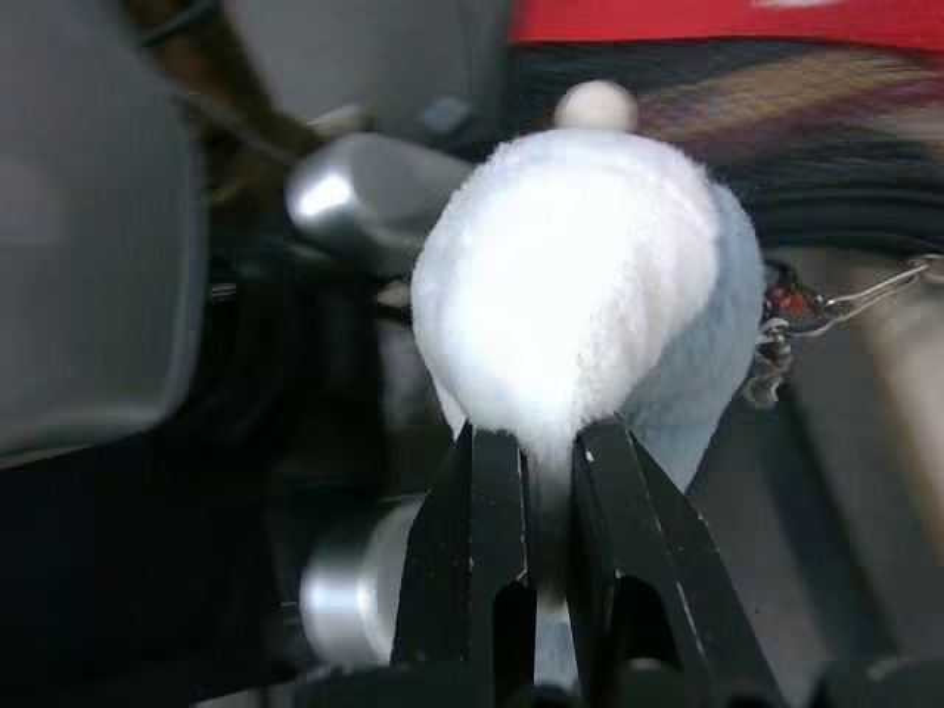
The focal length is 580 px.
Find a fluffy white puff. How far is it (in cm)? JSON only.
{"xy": [568, 261], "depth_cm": 7.8}
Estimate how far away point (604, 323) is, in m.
0.08
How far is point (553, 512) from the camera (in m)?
0.08
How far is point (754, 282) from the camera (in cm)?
10.3
